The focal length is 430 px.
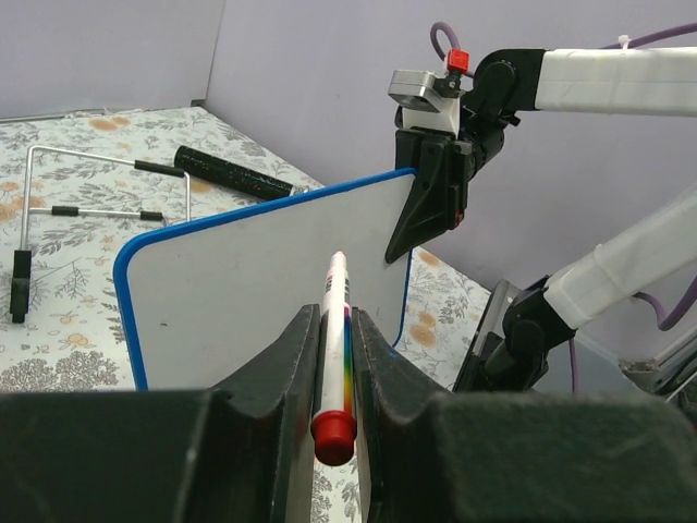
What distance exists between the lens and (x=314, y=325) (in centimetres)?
12.1

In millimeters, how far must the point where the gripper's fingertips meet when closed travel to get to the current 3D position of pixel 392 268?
290

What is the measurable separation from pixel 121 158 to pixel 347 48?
0.435 meters

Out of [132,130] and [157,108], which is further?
[157,108]

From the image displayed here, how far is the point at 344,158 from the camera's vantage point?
0.853 metres

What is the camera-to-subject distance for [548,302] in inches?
18.29

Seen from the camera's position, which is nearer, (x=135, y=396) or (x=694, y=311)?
(x=135, y=396)

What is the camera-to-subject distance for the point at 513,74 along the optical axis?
41.2 centimetres

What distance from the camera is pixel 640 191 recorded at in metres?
0.654

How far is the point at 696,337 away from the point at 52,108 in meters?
1.087

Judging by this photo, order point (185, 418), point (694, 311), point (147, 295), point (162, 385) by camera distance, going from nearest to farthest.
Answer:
point (185, 418) → point (147, 295) → point (162, 385) → point (694, 311)

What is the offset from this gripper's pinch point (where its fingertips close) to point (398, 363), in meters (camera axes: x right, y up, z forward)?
(0.014, -0.003, -0.056)

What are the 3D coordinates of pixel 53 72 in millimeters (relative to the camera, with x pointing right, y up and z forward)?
(-441, 298, 651)

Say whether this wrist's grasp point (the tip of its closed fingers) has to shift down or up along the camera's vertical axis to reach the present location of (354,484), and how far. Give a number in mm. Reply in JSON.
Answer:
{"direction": "down", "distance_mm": 176}

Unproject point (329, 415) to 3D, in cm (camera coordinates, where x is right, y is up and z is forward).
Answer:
(-0.2, -3.3, 9.3)

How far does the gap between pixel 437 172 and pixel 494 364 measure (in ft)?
0.899

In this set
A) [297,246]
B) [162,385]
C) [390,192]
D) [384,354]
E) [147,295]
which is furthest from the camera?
[390,192]

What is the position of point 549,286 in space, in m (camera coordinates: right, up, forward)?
(0.230, -0.023, 0.466)

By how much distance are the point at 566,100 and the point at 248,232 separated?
0.331 m

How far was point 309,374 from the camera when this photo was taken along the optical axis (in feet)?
0.305

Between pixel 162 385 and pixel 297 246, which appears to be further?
pixel 297 246

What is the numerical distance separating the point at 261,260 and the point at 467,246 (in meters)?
0.598

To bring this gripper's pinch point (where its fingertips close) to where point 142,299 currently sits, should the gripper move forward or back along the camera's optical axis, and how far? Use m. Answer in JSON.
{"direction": "forward", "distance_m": 0.085}

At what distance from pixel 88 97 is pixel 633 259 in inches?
32.57

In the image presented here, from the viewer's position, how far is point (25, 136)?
1.914ft

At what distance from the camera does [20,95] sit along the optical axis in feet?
2.060

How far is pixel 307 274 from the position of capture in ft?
1.097
